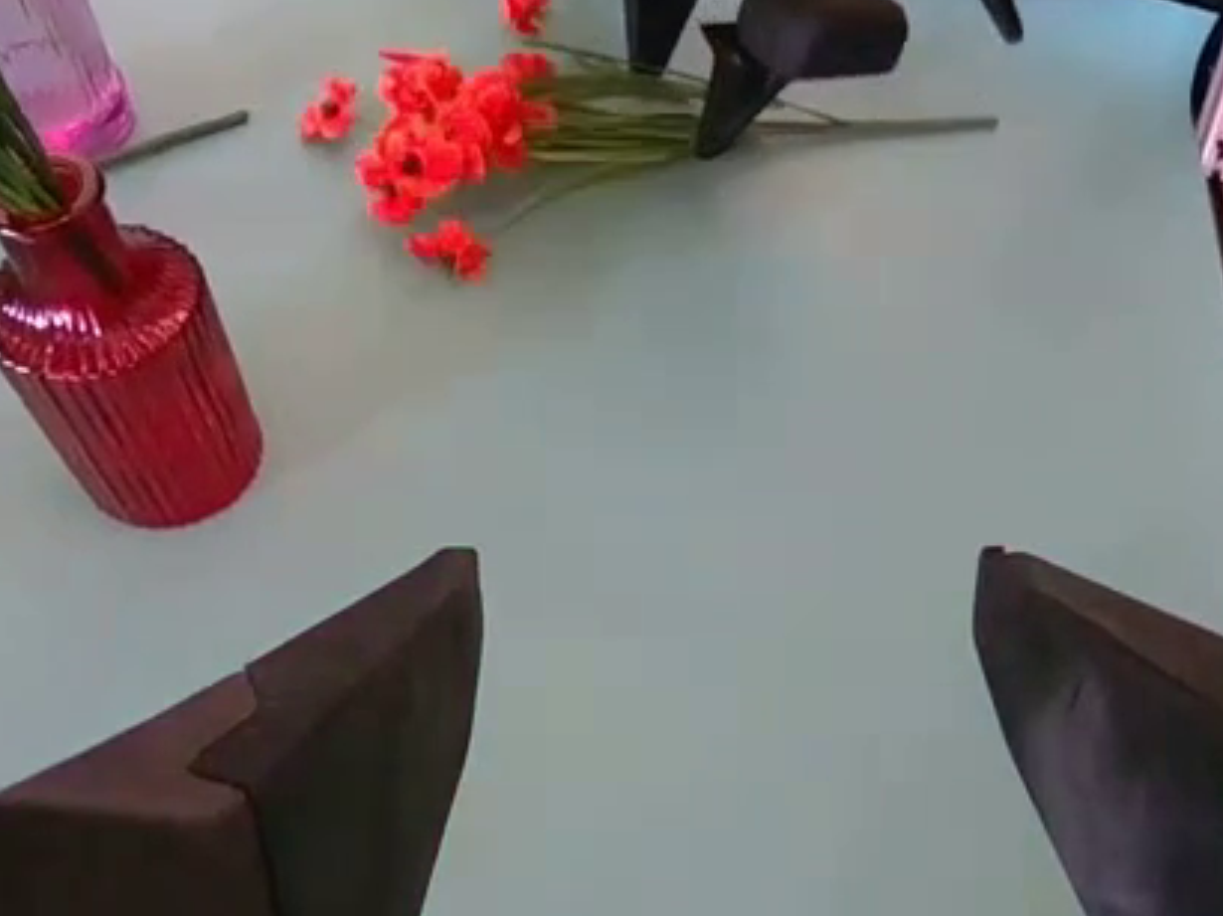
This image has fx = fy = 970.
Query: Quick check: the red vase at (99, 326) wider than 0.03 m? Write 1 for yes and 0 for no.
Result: 1
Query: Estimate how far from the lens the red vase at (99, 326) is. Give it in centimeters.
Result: 25.6
